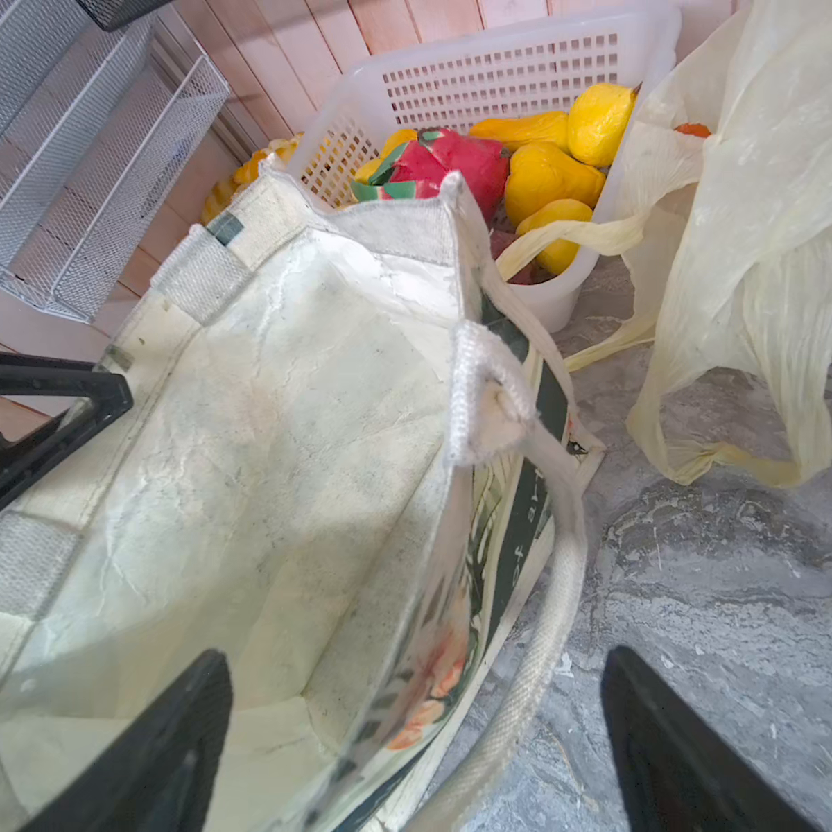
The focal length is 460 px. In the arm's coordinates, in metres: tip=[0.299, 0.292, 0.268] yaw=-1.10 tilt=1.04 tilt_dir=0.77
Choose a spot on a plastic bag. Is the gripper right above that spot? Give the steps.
Plastic bag: pixel (781, 227)
Going straight down, the gripper lands at: (585, 676)
Gap right in the picture ≈ 0.116 m
Gap up in the picture ≈ 0.131 m
Picture right, in the arm's axes = (cos(yaw), sin(yaw)) = (cos(-1.10), sin(-1.10)) = (0.454, -0.891)
Picture up, in the arm's axes = (-sin(yaw), cos(yaw)) = (0.891, 0.454)
Move = gap right * picture right + gap up * picture up = 0.116 * (0.454, -0.891) + 0.131 * (0.891, 0.454) = (0.169, -0.044) m
Target = tip + move = (0.299, 0.292) + (0.169, -0.044) = (0.468, 0.248) m
Length of the move = sqrt(0.169^2 + (-0.044)^2) = 0.175 m
Lined up (within 0.02 m)? 0.175 >= 0.02, so no
